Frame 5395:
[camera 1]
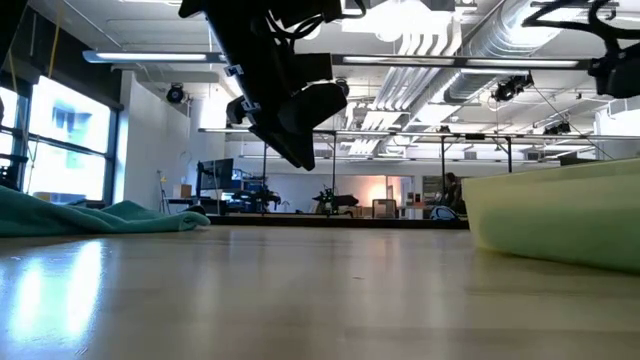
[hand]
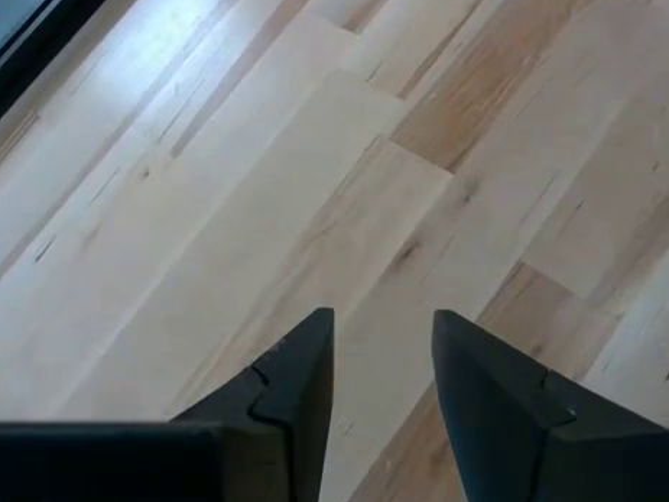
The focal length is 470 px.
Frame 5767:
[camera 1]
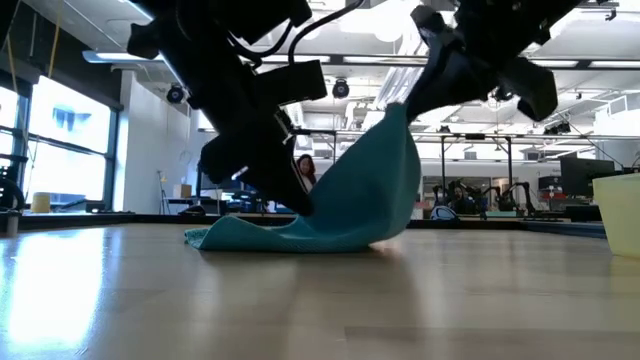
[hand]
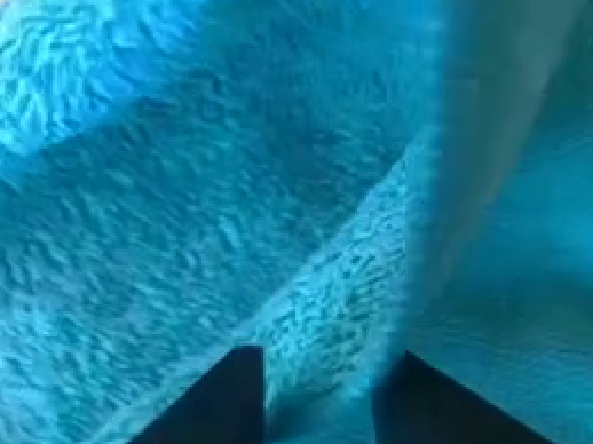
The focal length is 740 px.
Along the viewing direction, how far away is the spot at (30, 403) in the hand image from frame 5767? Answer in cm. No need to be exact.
14 cm.

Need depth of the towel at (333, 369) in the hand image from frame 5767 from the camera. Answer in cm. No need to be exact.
11 cm.

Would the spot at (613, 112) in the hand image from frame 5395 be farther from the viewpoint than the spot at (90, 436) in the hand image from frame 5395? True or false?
True.

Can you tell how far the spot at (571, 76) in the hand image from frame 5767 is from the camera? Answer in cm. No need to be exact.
13 cm.

